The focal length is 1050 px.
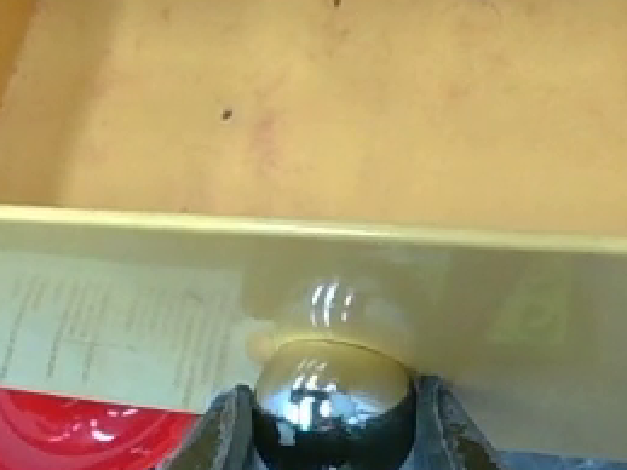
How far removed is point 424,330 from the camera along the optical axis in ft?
0.450

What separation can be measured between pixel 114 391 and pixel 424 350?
0.066 meters

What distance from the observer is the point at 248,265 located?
133 mm

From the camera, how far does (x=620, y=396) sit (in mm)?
142

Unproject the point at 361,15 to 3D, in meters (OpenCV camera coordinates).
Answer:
(0.011, -0.046, 0.226)

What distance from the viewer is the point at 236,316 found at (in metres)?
0.147

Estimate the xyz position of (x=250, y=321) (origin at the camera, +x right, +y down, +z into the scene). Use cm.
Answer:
(-0.9, 1.2, 14.6)

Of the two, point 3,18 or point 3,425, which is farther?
point 3,425

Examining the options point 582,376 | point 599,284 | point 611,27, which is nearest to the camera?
point 599,284

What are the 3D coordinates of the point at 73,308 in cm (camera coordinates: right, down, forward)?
(-3.5, 1.1, 15.7)

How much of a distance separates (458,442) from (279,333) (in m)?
0.038

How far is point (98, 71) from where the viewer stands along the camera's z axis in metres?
0.234

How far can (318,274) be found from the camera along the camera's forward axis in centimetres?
13.1

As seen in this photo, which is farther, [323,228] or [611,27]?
[611,27]

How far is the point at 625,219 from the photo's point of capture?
19.0 cm

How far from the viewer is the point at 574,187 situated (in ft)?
0.642

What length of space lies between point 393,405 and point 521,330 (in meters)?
0.020

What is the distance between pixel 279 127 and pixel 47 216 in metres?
0.090

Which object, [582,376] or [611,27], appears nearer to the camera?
[582,376]

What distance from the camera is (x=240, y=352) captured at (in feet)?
0.517

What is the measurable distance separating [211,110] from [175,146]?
0.036ft

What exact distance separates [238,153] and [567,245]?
113 millimetres

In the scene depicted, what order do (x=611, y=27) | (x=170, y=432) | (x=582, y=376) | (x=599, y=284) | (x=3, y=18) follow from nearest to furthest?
(x=599, y=284) → (x=582, y=376) → (x=611, y=27) → (x=3, y=18) → (x=170, y=432)
